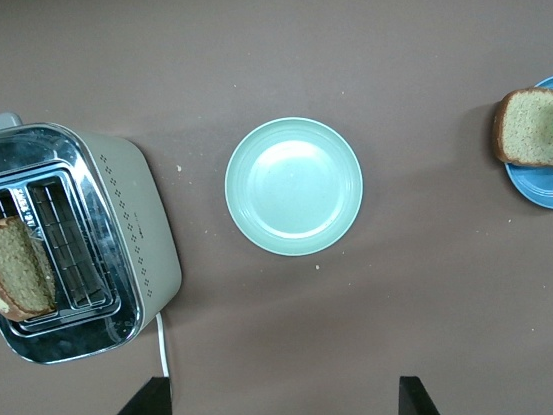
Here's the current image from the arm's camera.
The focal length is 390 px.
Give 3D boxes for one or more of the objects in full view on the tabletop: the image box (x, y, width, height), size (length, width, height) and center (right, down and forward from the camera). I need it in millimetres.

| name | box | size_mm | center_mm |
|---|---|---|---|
| blue plate | [225, 118, 138, 138] | [195, 193, 18] | [27, -28, 579] |

